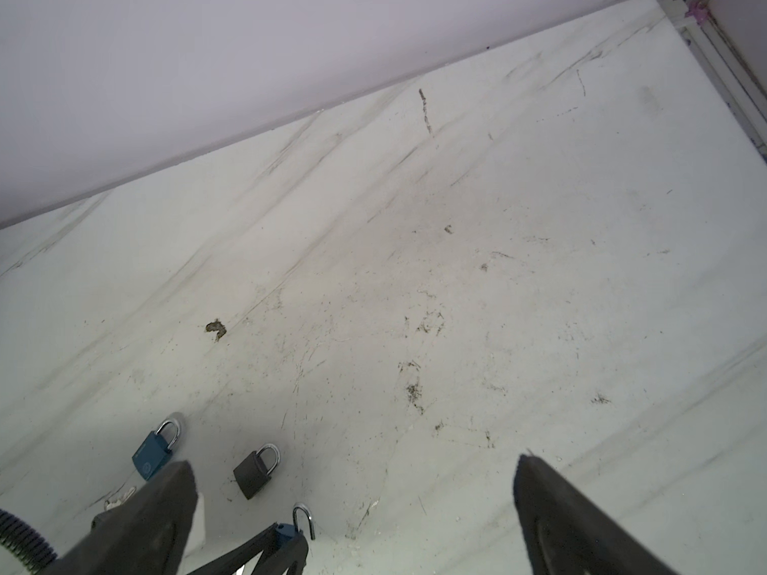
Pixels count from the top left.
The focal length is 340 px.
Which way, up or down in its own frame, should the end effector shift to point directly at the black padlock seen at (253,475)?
Go down.
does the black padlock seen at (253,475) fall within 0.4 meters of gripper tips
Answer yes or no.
Yes.
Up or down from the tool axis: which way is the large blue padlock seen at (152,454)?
It's down.
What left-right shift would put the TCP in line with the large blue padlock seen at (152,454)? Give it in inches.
Estimate: 8.7 inches left.
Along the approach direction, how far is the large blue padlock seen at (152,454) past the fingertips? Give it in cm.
20.1 centimeters forward.
